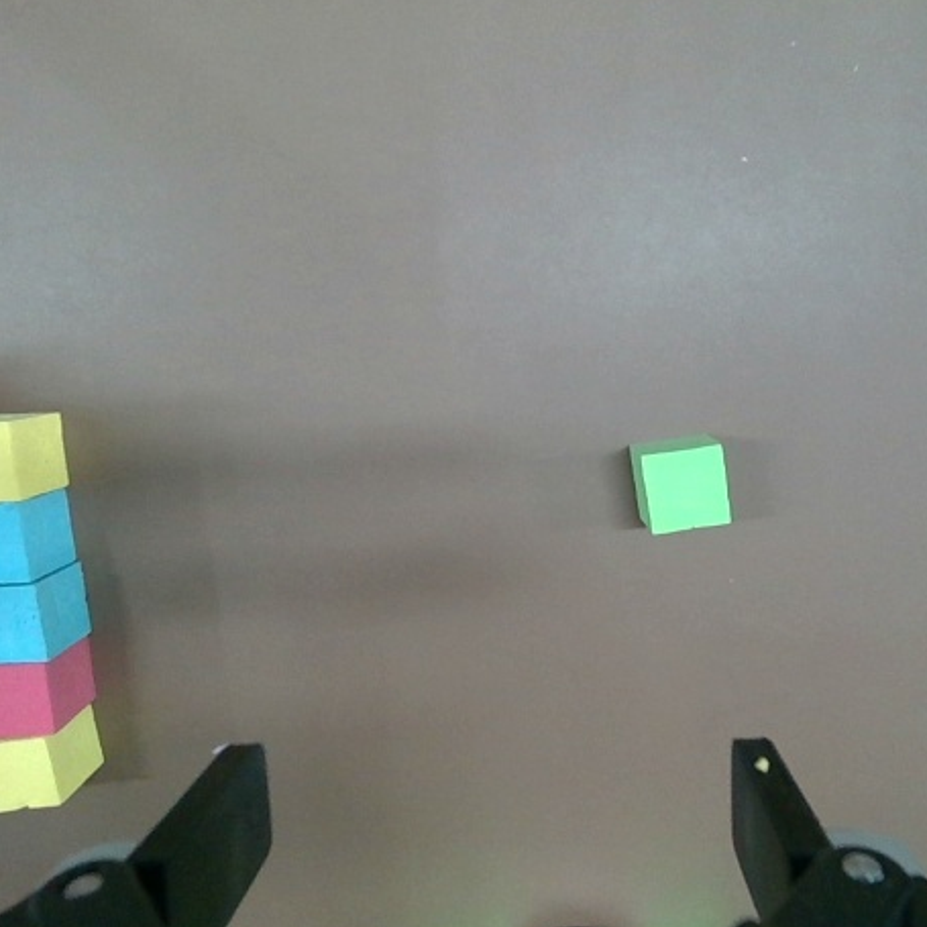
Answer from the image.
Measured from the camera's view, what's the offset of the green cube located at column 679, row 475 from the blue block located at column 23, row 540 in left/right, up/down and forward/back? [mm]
Right by 478 mm, up by 48 mm, back by 6 mm.
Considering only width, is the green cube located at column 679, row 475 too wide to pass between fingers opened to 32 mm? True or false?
True.
